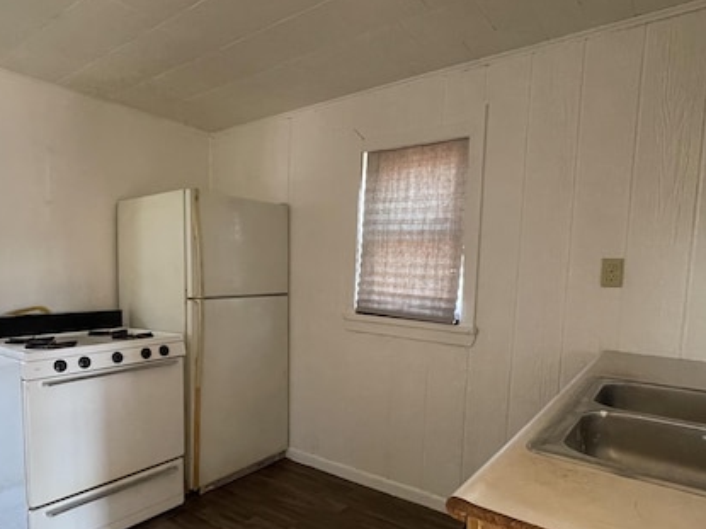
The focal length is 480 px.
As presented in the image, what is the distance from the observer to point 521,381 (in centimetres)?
232

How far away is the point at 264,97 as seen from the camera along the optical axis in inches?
113

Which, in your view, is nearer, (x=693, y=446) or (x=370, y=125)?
(x=693, y=446)

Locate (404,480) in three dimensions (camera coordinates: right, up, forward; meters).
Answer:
(0.27, -1.21, 2.62)

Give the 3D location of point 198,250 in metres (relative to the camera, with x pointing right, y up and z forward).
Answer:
(-0.85, 0.07, 2.50)

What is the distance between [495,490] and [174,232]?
7.17 ft

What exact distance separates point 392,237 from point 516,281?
693mm

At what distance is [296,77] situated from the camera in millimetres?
2591

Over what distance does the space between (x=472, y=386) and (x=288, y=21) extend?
6.13 feet

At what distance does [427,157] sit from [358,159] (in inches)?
16.4

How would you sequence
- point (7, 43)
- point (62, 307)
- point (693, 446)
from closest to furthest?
point (693, 446)
point (7, 43)
point (62, 307)

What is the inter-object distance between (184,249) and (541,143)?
5.92 ft

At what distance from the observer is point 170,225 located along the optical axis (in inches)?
101

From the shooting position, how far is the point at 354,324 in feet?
9.22

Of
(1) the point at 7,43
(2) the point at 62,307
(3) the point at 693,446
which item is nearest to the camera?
(3) the point at 693,446

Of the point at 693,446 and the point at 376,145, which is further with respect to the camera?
the point at 376,145

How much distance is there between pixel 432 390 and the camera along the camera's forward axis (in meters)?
2.54

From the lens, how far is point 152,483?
86.9 inches

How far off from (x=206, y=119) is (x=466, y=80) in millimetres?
1701

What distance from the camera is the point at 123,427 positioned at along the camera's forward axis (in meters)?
2.08

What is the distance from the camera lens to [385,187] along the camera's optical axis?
9.04 ft

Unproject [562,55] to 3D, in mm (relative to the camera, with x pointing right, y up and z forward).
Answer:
(876, 890, 2294)

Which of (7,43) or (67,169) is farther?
(67,169)
